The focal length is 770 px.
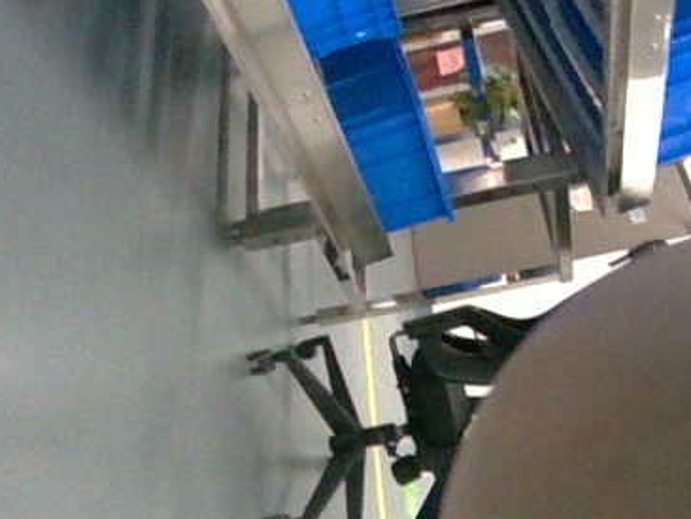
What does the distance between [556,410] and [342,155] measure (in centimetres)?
129.2

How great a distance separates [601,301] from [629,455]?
2.5cm

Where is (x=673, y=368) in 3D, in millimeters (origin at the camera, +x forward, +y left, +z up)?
(87, -39, -13)

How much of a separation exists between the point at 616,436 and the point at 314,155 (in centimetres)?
129.9

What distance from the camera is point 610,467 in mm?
85

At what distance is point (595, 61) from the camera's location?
1426mm

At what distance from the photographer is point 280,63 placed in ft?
3.909

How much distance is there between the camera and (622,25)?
3.736ft

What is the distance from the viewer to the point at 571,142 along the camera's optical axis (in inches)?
63.57

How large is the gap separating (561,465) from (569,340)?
0.060 feet

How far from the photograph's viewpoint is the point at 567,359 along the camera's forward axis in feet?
0.320

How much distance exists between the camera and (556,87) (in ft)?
5.492

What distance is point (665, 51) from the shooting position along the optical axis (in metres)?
1.177

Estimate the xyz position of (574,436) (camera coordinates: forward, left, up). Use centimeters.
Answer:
(9.0, -2.8, -2.2)
